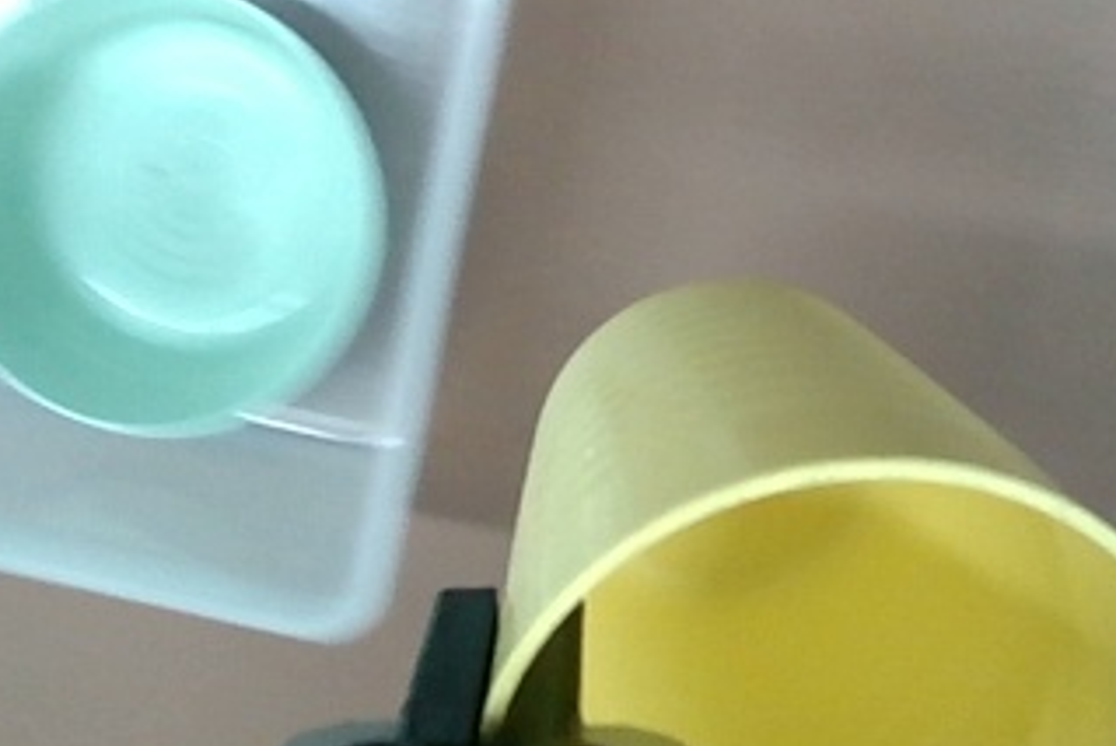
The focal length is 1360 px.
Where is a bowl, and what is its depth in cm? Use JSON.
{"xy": [152, 204], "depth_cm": 39.3}
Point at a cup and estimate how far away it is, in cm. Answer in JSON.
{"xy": [855, 635], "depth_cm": 21.3}
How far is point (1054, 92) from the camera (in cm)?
38.1
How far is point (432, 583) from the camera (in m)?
0.411
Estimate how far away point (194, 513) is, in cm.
34.6
